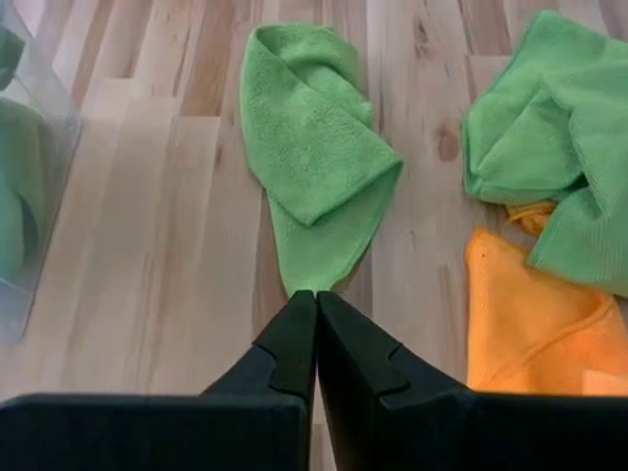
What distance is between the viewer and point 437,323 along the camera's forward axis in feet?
1.009

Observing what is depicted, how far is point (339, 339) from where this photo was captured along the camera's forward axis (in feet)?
0.255

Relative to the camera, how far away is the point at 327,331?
0.278ft

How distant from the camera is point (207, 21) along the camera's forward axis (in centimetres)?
42.4

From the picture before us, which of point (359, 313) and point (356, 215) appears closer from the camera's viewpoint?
point (359, 313)

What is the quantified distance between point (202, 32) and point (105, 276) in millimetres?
262

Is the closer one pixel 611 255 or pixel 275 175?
pixel 611 255

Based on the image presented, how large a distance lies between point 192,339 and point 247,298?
4.9cm

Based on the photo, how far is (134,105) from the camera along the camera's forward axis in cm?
38.2

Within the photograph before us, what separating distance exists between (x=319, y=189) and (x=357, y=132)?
5.2 centimetres

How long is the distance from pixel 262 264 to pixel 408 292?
0.363ft

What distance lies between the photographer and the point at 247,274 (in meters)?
0.320

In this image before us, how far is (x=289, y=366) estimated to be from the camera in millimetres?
65

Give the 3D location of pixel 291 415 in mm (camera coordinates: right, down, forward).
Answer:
(-2, 15, 34)

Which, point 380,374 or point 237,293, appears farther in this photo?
point 237,293

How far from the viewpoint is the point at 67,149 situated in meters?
0.352

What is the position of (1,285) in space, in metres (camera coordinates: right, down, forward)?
(-0.215, 0.035, 0.273)
